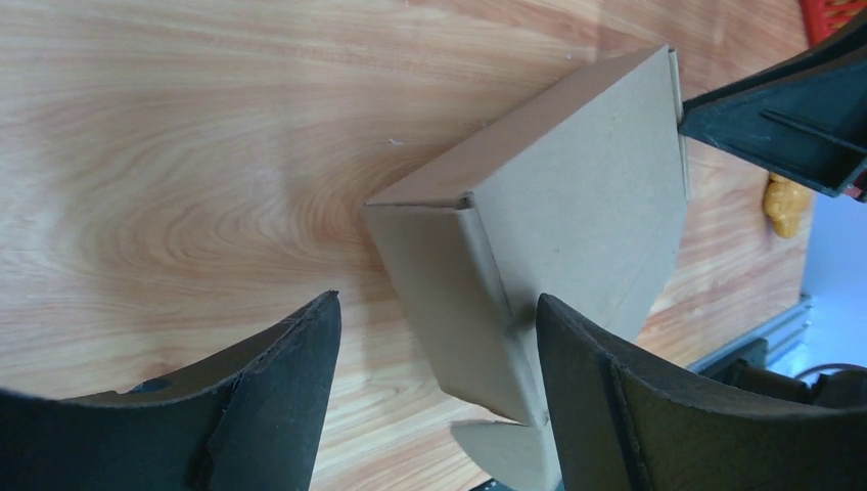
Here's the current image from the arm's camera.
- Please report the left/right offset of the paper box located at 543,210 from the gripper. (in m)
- 0.036 metres right, roughly.
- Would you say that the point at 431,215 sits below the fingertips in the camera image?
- No.
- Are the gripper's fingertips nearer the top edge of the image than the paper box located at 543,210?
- No.
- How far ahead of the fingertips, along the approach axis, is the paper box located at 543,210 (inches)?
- Still 0.9 inches.
